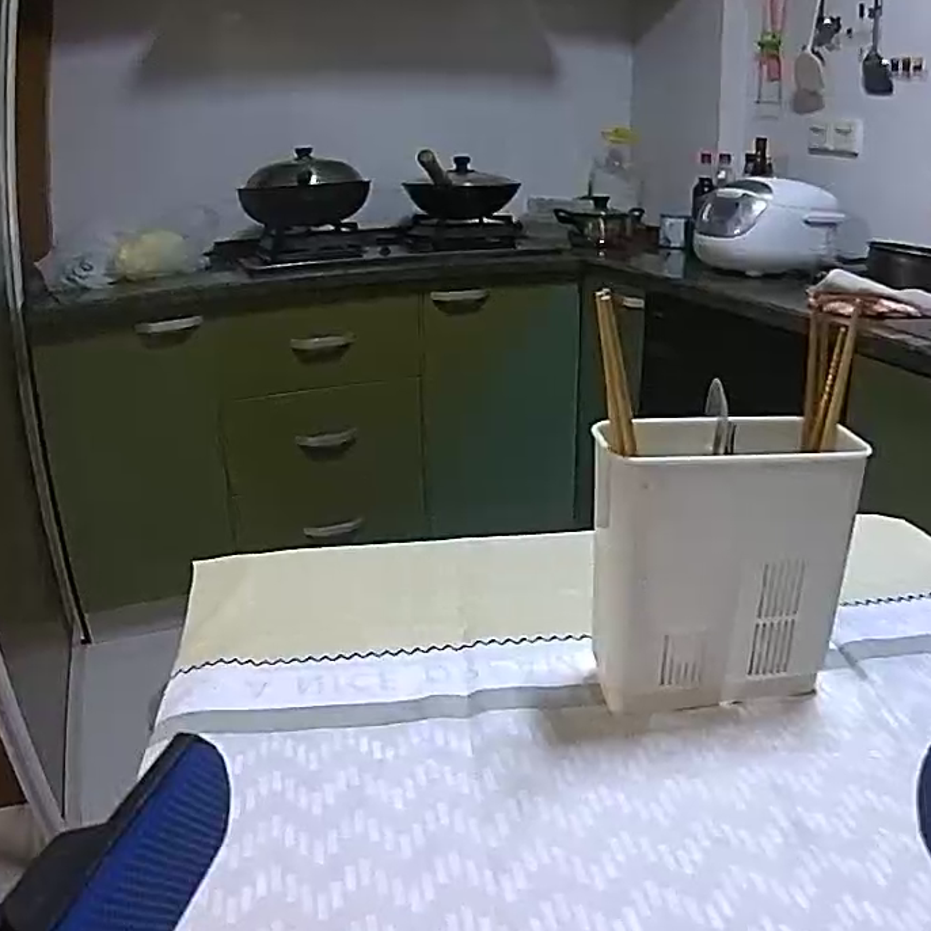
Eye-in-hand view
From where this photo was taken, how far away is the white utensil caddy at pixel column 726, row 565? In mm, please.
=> 438 mm
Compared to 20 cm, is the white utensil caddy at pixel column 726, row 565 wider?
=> no
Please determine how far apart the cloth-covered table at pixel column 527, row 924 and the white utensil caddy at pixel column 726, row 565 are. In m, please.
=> 0.211 m
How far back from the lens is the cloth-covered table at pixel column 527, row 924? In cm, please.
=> 33.0 cm
